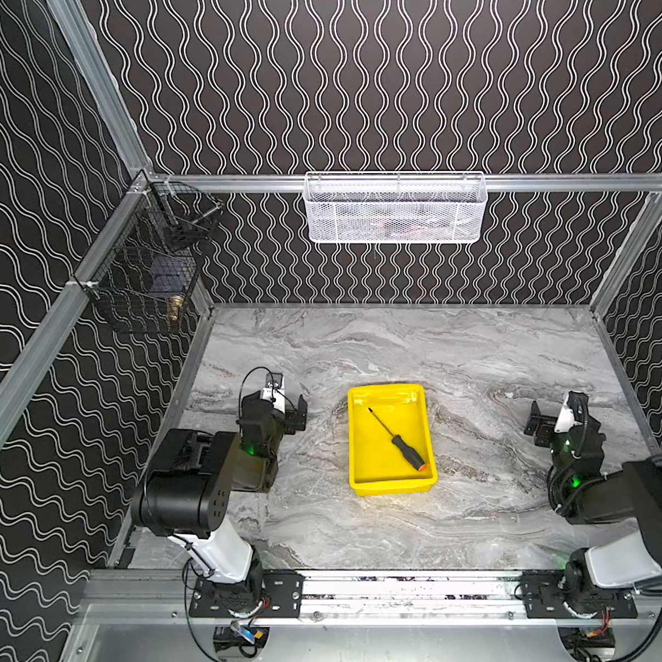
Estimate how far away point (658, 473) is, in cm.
50.9
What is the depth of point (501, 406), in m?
1.02
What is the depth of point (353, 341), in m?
1.15
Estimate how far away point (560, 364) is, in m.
1.10
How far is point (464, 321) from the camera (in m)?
1.20
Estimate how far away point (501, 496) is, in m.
0.88
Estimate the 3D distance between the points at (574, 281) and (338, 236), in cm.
71.9
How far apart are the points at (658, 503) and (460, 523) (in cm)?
44.2
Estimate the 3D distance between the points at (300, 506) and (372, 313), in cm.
58.3
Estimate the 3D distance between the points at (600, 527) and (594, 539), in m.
0.03
